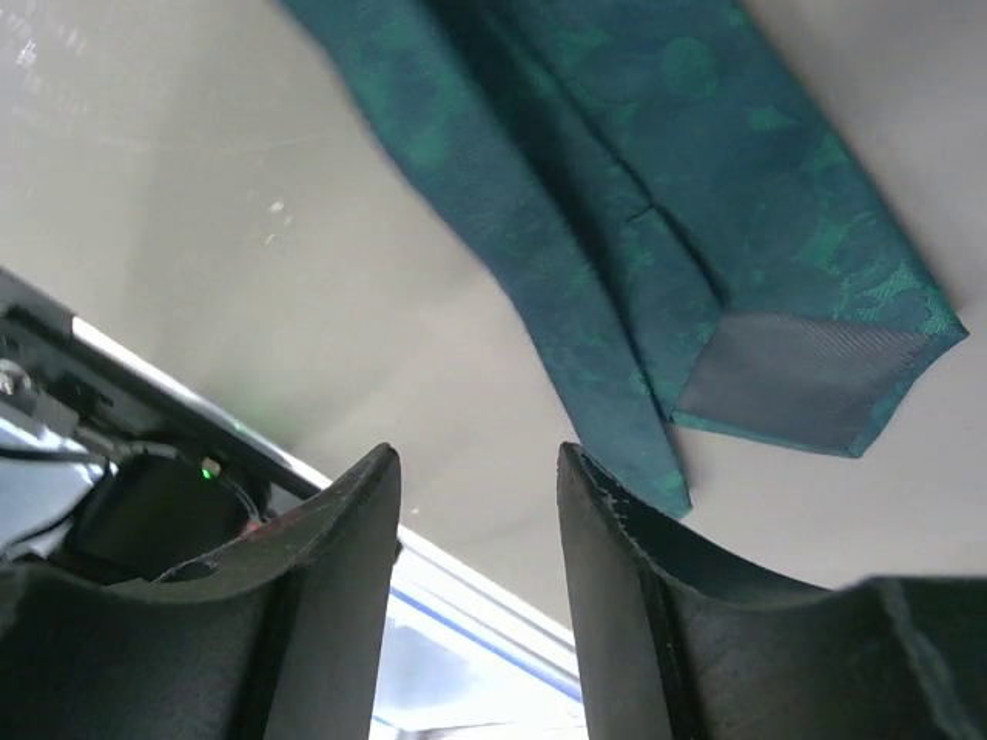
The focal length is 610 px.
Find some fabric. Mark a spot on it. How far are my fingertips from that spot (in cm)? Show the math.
Where the fingertips would meet: pixel (478, 457), depth ≈ 14.9 cm
Fabric: pixel (707, 270), depth ≈ 15.1 cm
Ahead = object depth - fingertip depth = 15.1 - 14.9 = 0.2 cm
Right of the fingertips ≈ 5.7 cm
Down from the fingertips ≈ -4.6 cm
Total distance = sqrt(ahead^2 + right^2 + down^2) = sqrt(0.2^2 + 5.7^2 + (-4.6)^2) = 7.3 cm
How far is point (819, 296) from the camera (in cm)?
14.6
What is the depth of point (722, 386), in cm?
17.6
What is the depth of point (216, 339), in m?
0.227
